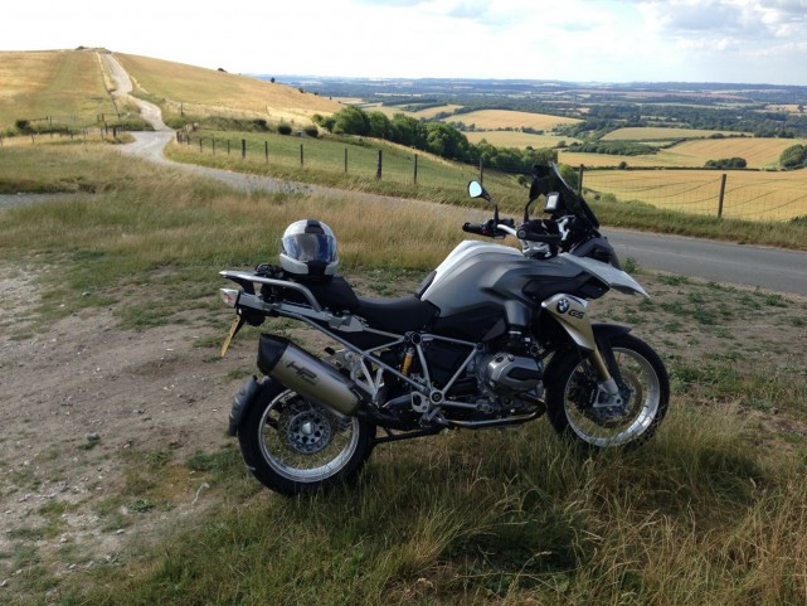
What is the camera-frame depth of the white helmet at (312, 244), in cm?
353.1
